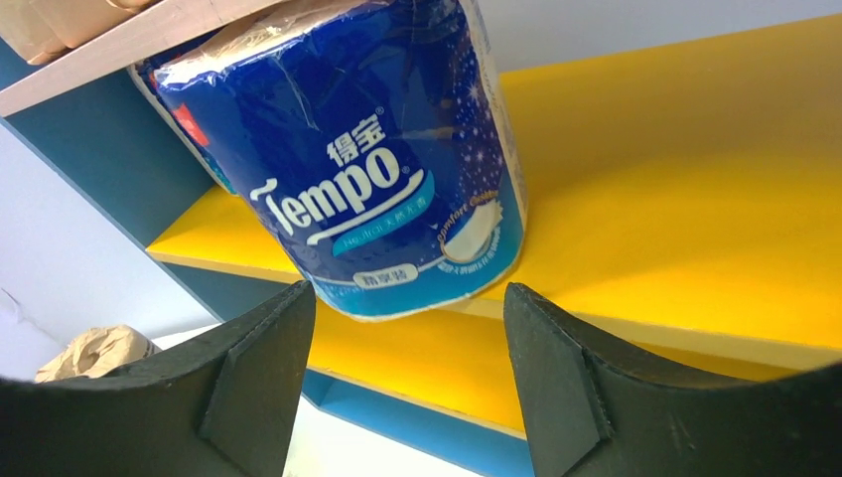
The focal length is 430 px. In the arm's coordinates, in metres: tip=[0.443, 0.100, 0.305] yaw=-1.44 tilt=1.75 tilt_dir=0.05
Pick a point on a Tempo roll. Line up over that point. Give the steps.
Tempo roll: at (366, 169)
Where the gripper would land: (435, 334)
Error right in the picture ≈ 0.004 m
Error up in the picture ≈ 0.010 m
Picture right, in the arm's axes = (cos(yaw), sin(yaw)) = (cos(-1.44), sin(-1.44)) = (0.130, -0.991)
Picture up, in the arm's axes = (-sin(yaw), cos(yaw)) = (0.991, 0.130)
Move = error right × picture right + error up × picture up = 0.004 × (0.130, -0.991) + 0.010 × (0.991, 0.130) = (0.010, -0.003) m
Goal = tip + move = (0.443, 0.100) + (0.010, -0.003) = (0.453, 0.097) m
Length of the move = √(0.010² + (-0.003)²) = 0.010 m
Lined up before moving (within 0.02 m)? 0.010 < 0.02, so yes
